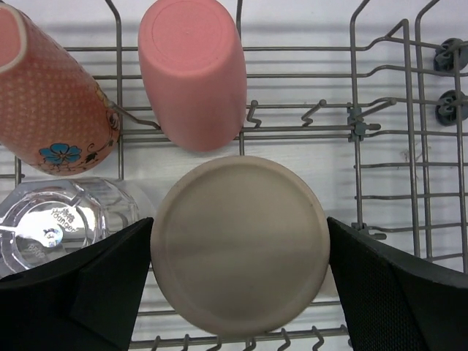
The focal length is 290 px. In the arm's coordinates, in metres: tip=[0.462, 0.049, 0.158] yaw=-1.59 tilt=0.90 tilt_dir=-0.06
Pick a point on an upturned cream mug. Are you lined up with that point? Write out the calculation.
Upturned cream mug: pixel (240, 245)
Going straight down, the gripper lands at: (237, 214)
Gap right in the picture ≈ 0.000 m
Gap up in the picture ≈ -0.010 m
Picture right, in the arm's axes = (cos(yaw), sin(yaw)) = (cos(-1.59), sin(-1.59)) = (-0.019, -1.000)
Picture up, in the arm's axes = (-sin(yaw), cos(yaw)) = (1.000, -0.019)
Move = gap right · picture right + gap up · picture up = 0.000 · (-0.019, -1.000) + (-0.010) · (1.000, -0.019) = (-0.010, 0.000) m
Target = tip + move = (0.462, 0.049) + (-0.010, 0.000) = (0.452, 0.049) m
Distance to move = √((-0.010)² + 0.000²) = 0.010 m
Lined up (within 0.02 m)? 0.010 < 0.02, so yes
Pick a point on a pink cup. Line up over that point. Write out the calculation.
Pink cup: pixel (194, 73)
Going straight down, the gripper lands at: (237, 214)
Gap right in the picture ≈ -0.022 m
Gap up in the picture ≈ 0.074 m
Picture right, in the arm's axes = (cos(yaw), sin(yaw)) = (cos(-1.59), sin(-1.59)) = (-0.019, -1.000)
Picture up, in the arm's axes = (-sin(yaw), cos(yaw)) = (1.000, -0.019)
Move = gap right · picture right + gap up · picture up = -0.022 · (-0.019, -1.000) + 0.074 · (1.000, -0.019) = (0.074, 0.021) m
Target = tip + move = (0.462, 0.049) + (0.074, 0.021) = (0.536, 0.070) m
Distance to move = √(0.074² + 0.021²) = 0.077 m
Lined up to begin with (within 0.02 m)? 0.077 ≥ 0.02, so no
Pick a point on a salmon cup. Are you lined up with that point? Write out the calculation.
Salmon cup: pixel (47, 95)
Going straight down, the gripper lands at: (237, 214)
Gap right in the picture ≈ -0.109 m
Gap up in the picture ≈ 0.067 m
Picture right, in the arm's axes = (cos(yaw), sin(yaw)) = (cos(-1.59), sin(-1.59)) = (-0.019, -1.000)
Picture up, in the arm's axes = (-sin(yaw), cos(yaw)) = (1.000, -0.019)
Move = gap right · picture right + gap up · picture up = -0.109 · (-0.019, -1.000) + 0.067 · (1.000, -0.019) = (0.069, 0.108) m
Target = tip + move = (0.462, 0.049) + (0.069, 0.108) = (0.531, 0.157) m
Distance to move = √(0.069² + 0.108²) = 0.128 m
Lined up (within 0.02 m)? 0.128 ≥ 0.02, so no
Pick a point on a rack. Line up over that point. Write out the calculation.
Rack: pixel (379, 132)
Going straight down, the gripper lands at: (237, 214)
Gap right in the picture ≈ 0.145 m
Gap up in the picture ≈ 0.067 m
Picture right, in the arm's axes = (cos(yaw), sin(yaw)) = (cos(-1.59), sin(-1.59)) = (-0.019, -1.000)
Picture up, in the arm's axes = (-sin(yaw), cos(yaw)) = (1.000, -0.019)
Move = gap right · picture right + gap up · picture up = 0.145 · (-0.019, -1.000) + 0.067 · (1.000, -0.019) = (0.064, -0.146) m
Target = tip + move = (0.462, 0.049) + (0.064, -0.146) = (0.526, -0.097) m
Distance to move = √(0.064² + (-0.146)²) = 0.159 m
Lined up to begin with (within 0.02 m)? 0.159 ≥ 0.02, so no
